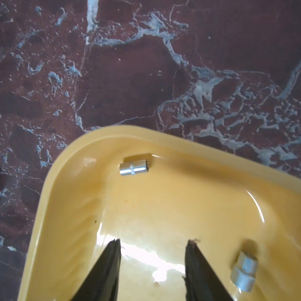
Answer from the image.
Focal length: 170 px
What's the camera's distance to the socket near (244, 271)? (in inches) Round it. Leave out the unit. 5
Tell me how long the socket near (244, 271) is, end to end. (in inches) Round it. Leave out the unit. 1
